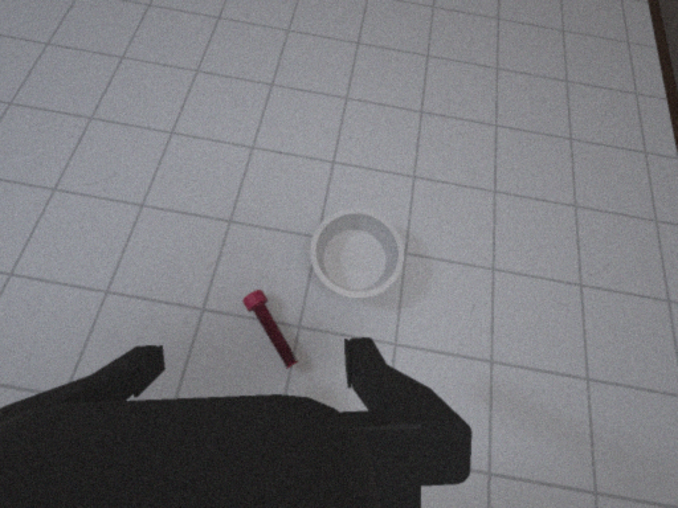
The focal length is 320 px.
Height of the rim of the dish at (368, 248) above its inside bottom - 14 millimetres
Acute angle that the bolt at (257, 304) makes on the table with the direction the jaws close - 59°
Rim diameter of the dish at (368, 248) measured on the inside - 47 millimetres
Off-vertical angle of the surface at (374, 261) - 90°
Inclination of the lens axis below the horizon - 71°
